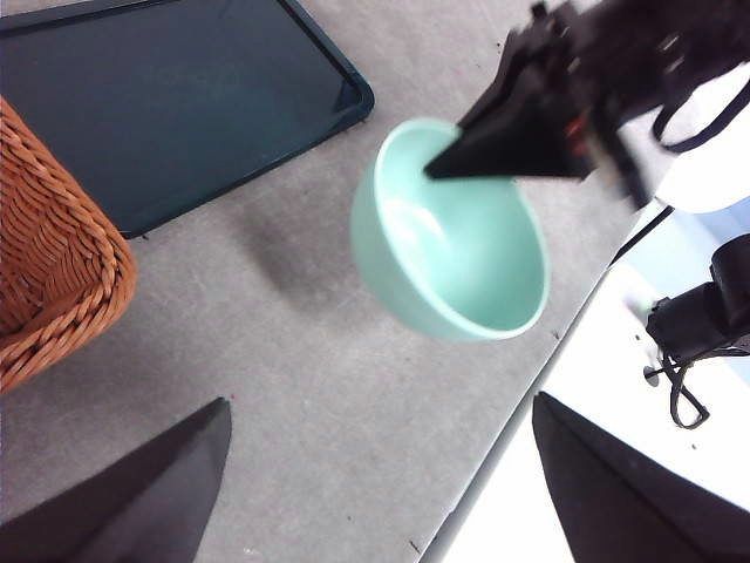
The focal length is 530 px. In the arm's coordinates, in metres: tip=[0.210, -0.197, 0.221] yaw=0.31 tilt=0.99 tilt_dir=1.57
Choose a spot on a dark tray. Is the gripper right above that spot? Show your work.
Dark tray: pixel (168, 102)
Going straight down, the gripper lands at: (228, 528)
Offset right in the image ≈ -0.084 m
Offset up in the image ≈ 0.262 m
Image right, in the arm's axes = (cos(yaw), sin(yaw)) = (cos(0.31), sin(0.31)) = (0.952, 0.305)
Image up, in the arm's axes = (-sin(yaw), cos(yaw)) = (-0.305, 0.952)
Move = offset right × image right + offset up × image up = -0.084 × (0.952, 0.305) + 0.262 × (-0.305, 0.952) = (-0.160, 0.224) m
New position = tip + move = (0.210, -0.197) + (-0.160, 0.224) = (0.050, 0.027) m
Length of the move = √((-0.160)² + 0.224²) = 0.275 m
Lined up (within 0.02 m)? 0.275 ≥ 0.02, so no
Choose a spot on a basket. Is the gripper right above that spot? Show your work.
Basket: pixel (66, 260)
Going straight down, the gripper lands at: (228, 528)
Offset right in the image ≈ -0.102 m
Offset up in the image ≈ 0.106 m
Image right, in the arm's axes = (cos(yaw), sin(yaw)) = (cos(0.31), sin(0.31)) = (0.952, 0.305)
Image up, in the arm's axes = (-sin(yaw), cos(yaw)) = (-0.305, 0.952)
Move = offset right × image right + offset up × image up = -0.102 × (0.952, 0.305) + 0.106 × (-0.305, 0.952) = (-0.129, 0.070) m
New position = tip + move = (0.210, -0.197) + (-0.129, 0.070) = (0.081, -0.127) m
Length of the move = √((-0.129)² + 0.070²) = 0.147 m
Lined up (within 0.02 m)? 0.147 ≥ 0.02, so no
